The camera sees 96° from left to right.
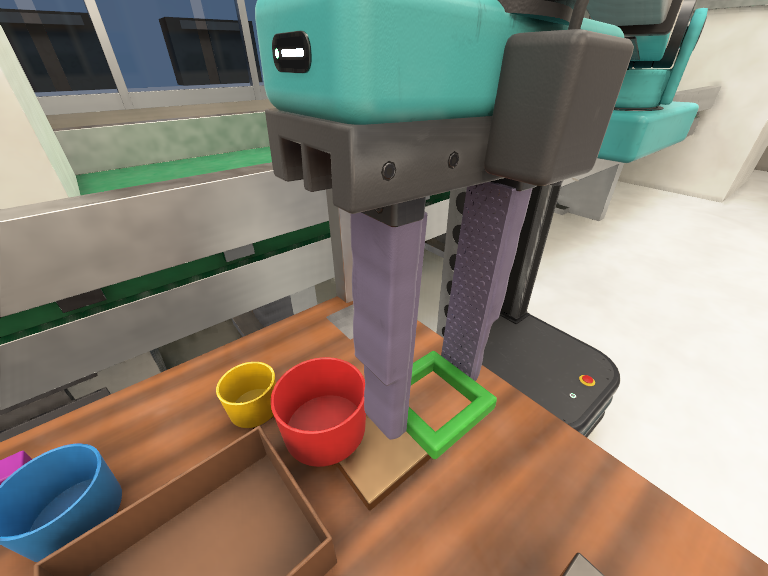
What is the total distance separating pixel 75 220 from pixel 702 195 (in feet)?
15.355

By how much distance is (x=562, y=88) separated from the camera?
8.3cm

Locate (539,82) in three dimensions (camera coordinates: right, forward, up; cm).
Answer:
(3.9, 8.7, 5.2)

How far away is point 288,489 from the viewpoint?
12.15 inches

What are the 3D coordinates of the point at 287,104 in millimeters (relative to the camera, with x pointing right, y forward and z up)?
(-26, 93, 49)

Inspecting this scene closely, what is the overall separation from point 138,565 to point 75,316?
2.400 ft

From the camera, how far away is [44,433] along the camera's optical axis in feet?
1.189

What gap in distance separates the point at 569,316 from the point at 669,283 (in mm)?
826

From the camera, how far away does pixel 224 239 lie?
0.842 metres

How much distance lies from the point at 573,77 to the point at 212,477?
1.198 feet

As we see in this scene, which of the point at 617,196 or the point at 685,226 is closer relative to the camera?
the point at 685,226

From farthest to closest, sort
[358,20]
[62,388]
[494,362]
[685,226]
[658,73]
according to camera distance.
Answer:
[685,226] > [494,362] > [62,388] > [658,73] > [358,20]

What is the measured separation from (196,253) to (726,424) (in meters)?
1.919

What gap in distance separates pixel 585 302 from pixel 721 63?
9.434ft

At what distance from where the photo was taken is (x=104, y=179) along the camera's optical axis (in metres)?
1.392

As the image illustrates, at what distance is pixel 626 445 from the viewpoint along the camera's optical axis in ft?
4.100

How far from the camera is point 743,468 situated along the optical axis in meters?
1.176

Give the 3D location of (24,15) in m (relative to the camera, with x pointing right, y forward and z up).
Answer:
(-2.966, 2.845, 2.248)

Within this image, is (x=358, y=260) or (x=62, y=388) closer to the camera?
(x=358, y=260)

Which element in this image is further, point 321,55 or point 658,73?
point 658,73

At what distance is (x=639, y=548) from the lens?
0.273 meters

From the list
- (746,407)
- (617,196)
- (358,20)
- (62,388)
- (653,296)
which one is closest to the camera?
(358,20)

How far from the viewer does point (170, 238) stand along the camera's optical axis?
766 mm
